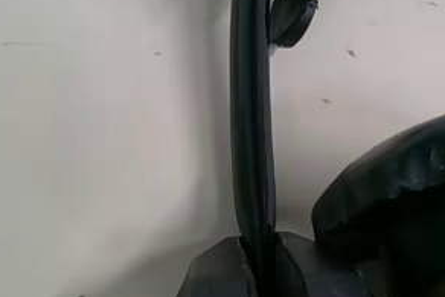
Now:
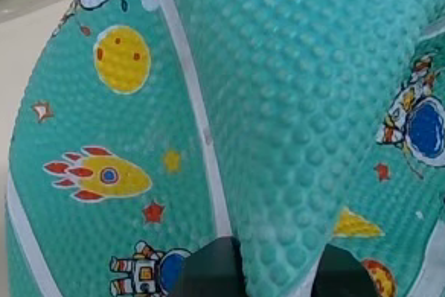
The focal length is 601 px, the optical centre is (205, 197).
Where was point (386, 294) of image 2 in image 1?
moved
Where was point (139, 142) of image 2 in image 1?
out of view
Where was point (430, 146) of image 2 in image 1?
out of view
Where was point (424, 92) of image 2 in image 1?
out of view
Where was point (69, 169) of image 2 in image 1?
out of view
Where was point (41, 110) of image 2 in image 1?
out of view
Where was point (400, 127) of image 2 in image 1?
out of view
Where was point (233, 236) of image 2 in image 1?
on the gripper
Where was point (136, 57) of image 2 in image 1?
out of view
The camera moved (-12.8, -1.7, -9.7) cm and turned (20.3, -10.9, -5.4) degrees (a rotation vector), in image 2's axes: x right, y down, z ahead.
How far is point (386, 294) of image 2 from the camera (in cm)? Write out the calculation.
Same point in image 1: it moved, so can't triangulate
Estimated depth ~ 11.1 cm
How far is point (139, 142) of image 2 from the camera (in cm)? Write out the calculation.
Same point in image 1: out of view, so can't triangulate
Estimated depth ~ 12.0 cm
